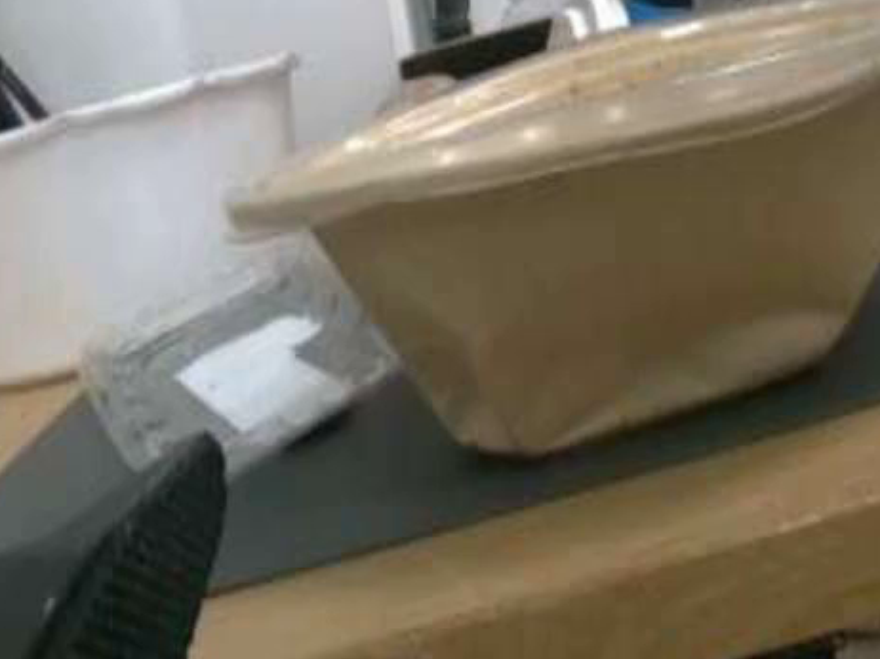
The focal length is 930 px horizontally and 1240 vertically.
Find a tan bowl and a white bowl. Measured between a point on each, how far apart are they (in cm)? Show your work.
Tan bowl: pixel (621, 208), depth ≈ 19.2 cm
White bowl: pixel (86, 216), depth ≈ 43.2 cm
Gap across the image ≈ 22.9 cm
Depth gap = 43.2 − 19.2 = 24.0 cm
Straight-line distance = √(gap across the image² + depth gap²) = √(22.9² + 24.0²) = 33.2 cm
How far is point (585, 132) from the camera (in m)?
0.17
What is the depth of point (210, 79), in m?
0.43
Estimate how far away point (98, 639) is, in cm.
8.9
